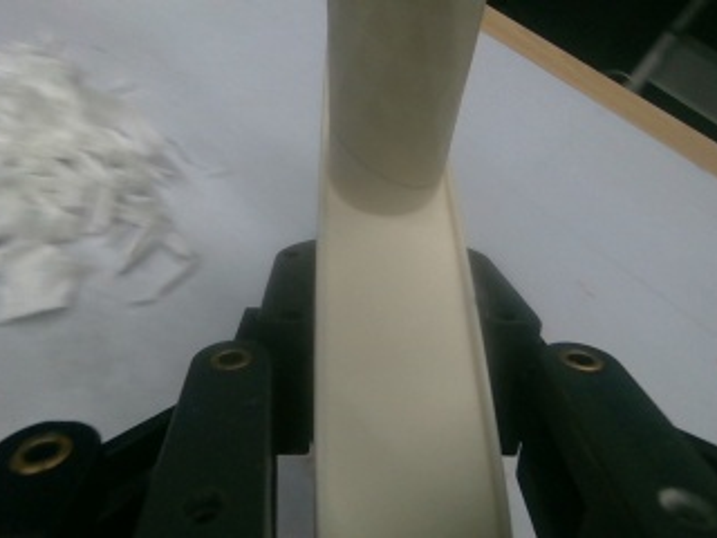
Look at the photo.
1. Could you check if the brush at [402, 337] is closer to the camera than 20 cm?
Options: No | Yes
Yes
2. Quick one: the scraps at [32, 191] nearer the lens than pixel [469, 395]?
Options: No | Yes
No
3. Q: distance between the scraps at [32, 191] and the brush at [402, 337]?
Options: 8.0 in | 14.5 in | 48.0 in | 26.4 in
8.0 in
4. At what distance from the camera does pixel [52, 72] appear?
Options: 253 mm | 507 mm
253 mm
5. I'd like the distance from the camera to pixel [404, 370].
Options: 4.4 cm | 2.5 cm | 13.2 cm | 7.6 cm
7.6 cm
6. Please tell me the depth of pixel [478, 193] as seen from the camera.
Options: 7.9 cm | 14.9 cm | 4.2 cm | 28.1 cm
28.1 cm
